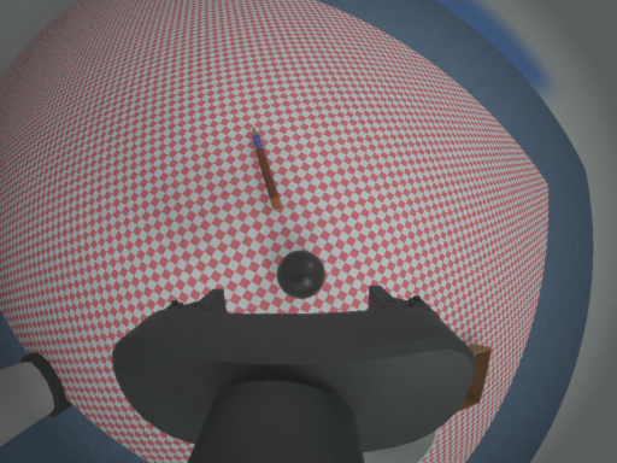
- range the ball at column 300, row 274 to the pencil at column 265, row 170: 11.0 centimeters
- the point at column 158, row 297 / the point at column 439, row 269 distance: 31.2 centimeters
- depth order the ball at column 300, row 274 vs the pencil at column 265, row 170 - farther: the pencil
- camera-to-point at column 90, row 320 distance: 17.4 centimeters
